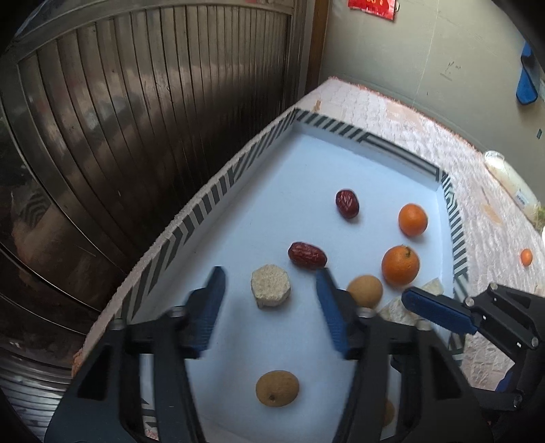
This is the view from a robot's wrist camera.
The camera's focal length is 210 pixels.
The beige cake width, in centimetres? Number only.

2.5

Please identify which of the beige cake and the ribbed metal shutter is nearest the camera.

beige cake

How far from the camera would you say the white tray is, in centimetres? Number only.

22.4

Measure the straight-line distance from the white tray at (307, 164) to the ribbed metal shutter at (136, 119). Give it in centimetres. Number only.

20.9

